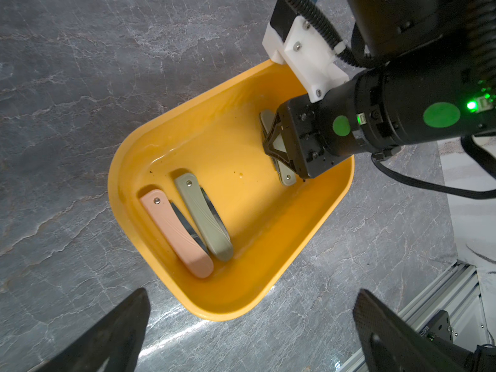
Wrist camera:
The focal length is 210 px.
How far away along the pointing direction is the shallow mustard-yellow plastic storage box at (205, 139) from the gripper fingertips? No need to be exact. 0.17 m
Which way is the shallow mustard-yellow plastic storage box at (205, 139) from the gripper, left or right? left
